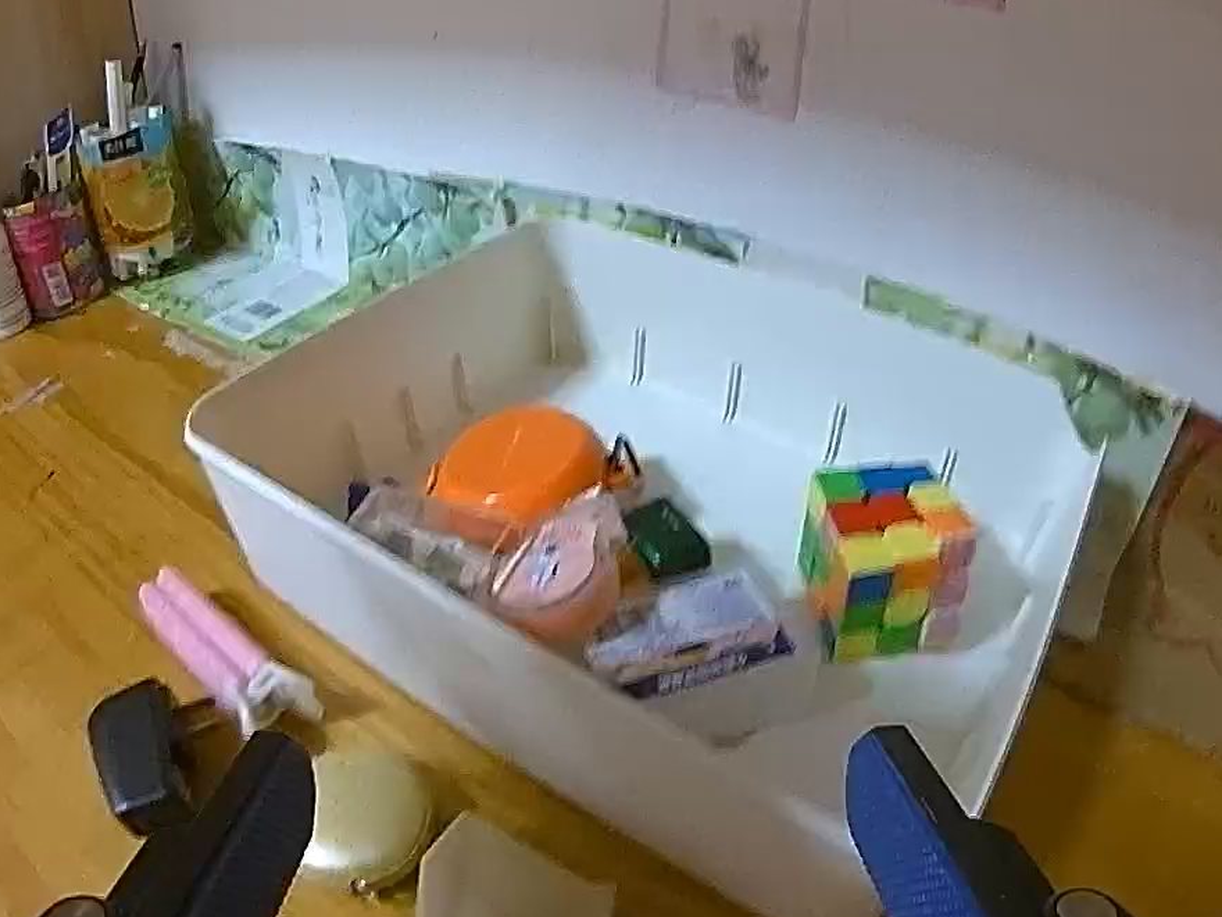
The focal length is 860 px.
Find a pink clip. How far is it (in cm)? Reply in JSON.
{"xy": [210, 628], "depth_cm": 31.7}
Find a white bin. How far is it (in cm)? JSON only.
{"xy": [765, 852], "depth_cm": 21.5}
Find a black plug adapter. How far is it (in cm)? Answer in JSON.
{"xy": [142, 755], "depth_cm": 26.8}
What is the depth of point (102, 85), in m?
0.579
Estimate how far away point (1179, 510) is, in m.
0.322
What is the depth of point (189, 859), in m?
0.081
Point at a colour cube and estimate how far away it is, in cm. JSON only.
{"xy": [883, 560], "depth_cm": 29.2}
